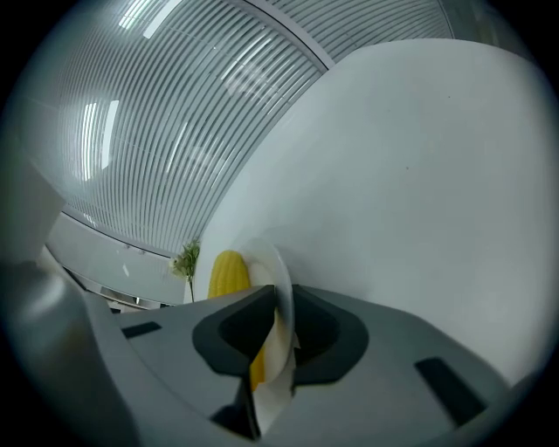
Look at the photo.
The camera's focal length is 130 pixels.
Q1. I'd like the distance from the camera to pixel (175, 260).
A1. ~467 mm.

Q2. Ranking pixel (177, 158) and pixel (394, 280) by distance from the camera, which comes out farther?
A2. Pixel (177, 158).

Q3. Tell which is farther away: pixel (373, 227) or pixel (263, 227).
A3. Pixel (263, 227).

